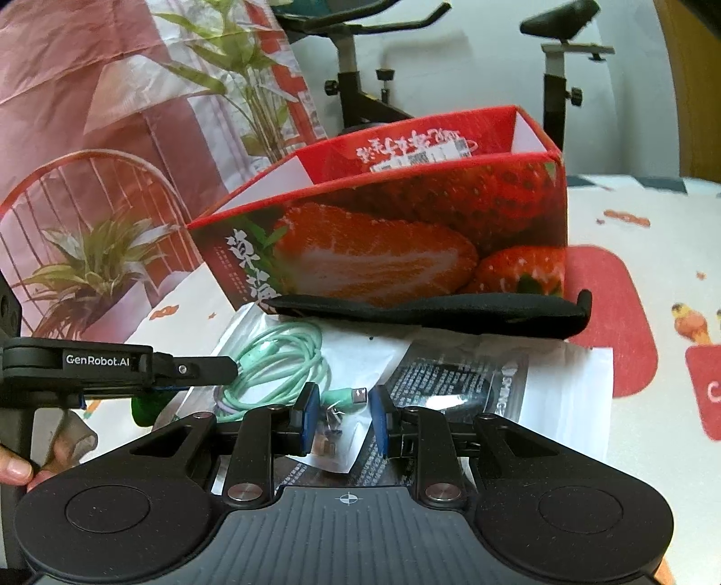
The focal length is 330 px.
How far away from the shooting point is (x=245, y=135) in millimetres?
644

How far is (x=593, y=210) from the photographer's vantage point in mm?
308

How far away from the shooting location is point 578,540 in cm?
3.6

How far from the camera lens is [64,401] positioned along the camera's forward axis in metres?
0.126

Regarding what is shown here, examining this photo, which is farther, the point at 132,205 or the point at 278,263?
the point at 132,205

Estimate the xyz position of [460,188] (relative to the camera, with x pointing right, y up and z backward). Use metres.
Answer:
(0.066, 0.072, -0.174)

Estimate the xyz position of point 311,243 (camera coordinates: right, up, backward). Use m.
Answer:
(-0.025, 0.053, -0.244)

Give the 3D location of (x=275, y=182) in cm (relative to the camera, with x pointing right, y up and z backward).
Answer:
(-8.8, 16.7, -39.6)

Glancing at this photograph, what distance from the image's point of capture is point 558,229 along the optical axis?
165 mm

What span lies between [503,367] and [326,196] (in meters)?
0.151

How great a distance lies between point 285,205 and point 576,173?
1.192 metres

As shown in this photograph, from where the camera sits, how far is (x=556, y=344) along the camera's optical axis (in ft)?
0.502

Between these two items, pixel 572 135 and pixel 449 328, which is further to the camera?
pixel 572 135

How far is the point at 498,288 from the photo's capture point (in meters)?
0.209

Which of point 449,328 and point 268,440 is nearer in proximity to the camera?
point 268,440

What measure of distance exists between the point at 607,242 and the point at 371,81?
877mm

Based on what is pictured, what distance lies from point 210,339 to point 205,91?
53.0 centimetres

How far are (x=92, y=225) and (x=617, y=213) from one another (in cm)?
71.7

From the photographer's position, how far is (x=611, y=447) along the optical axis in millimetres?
131

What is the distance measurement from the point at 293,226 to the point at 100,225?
1.275 ft

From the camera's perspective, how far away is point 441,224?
19.5cm

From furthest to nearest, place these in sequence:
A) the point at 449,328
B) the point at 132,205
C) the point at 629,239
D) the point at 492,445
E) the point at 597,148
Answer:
1. the point at 597,148
2. the point at 132,205
3. the point at 629,239
4. the point at 449,328
5. the point at 492,445

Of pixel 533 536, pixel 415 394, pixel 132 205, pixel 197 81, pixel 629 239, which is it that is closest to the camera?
pixel 533 536
